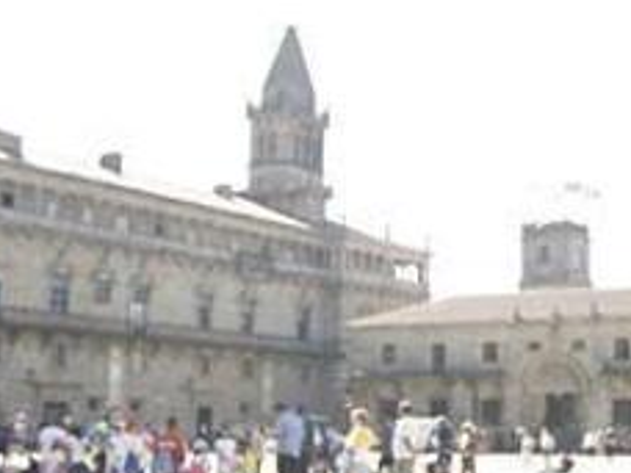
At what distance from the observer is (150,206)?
69689mm

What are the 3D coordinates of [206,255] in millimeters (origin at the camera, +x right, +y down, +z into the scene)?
(-5489, 992, 70665)

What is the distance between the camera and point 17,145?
67.2m

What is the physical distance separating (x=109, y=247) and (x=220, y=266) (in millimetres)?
7106

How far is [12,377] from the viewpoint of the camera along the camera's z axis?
59.7 m

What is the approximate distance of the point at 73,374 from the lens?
203 feet

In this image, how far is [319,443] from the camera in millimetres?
30656

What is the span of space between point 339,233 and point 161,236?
560 inches

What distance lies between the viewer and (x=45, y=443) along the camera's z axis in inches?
856

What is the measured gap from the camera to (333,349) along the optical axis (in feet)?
250

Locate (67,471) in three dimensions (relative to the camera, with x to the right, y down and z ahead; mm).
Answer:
(-3890, 3790, 22328)

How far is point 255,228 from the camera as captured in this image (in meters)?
75.0

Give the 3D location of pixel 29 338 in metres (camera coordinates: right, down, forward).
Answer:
(-12.18, 4.44, 60.47)

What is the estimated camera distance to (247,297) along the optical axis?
7303cm
